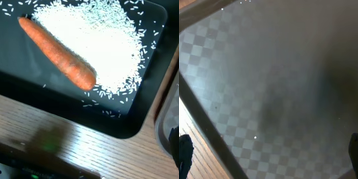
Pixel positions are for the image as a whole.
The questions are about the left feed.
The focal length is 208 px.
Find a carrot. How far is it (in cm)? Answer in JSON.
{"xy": [56, 53], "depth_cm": 27.1}
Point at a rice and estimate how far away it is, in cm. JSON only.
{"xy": [104, 30], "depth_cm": 27.9}
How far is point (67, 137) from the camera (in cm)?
30.7
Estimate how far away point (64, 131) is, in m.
0.31
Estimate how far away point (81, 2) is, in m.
0.28
